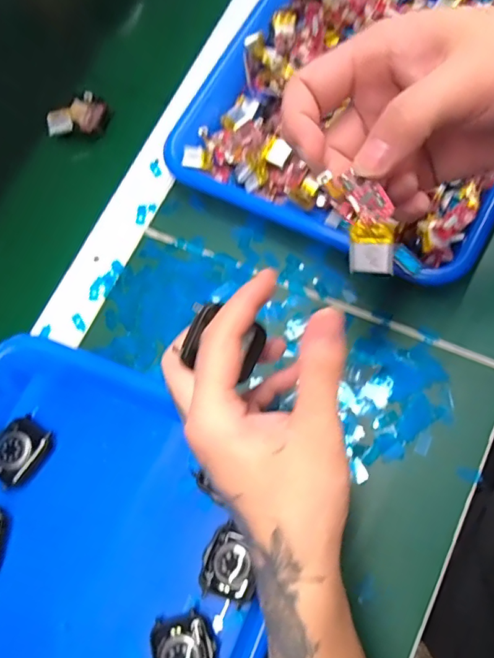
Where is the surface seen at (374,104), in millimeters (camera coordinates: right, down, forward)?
(61, -103, 234)

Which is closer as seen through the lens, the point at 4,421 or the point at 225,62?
the point at 4,421

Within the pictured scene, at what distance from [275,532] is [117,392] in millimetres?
179

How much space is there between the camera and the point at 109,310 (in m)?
0.38

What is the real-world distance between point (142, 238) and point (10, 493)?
212 millimetres

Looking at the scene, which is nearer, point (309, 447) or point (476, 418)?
point (309, 447)

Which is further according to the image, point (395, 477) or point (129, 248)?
point (129, 248)

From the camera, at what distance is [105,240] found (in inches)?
15.91

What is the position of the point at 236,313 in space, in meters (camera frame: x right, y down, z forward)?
(-0.004, -0.005, 0.219)

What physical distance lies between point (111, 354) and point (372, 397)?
0.640 ft

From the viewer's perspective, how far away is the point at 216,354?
0.21 metres

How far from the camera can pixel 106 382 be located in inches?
13.26

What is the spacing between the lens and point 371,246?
209mm

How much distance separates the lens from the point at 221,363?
8.32 inches

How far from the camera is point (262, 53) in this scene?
0.42m

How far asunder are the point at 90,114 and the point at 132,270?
0.15 m

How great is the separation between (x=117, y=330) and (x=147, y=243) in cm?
7.6

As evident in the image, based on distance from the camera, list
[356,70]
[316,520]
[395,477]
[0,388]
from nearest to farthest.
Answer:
1. [316,520]
2. [356,70]
3. [395,477]
4. [0,388]

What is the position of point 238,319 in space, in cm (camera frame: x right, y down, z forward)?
(-0.3, -0.3, 21.9)

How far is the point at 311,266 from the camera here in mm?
363

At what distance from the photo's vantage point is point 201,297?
1.213ft

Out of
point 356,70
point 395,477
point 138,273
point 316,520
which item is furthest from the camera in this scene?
point 138,273

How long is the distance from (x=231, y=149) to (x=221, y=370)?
0.24 m
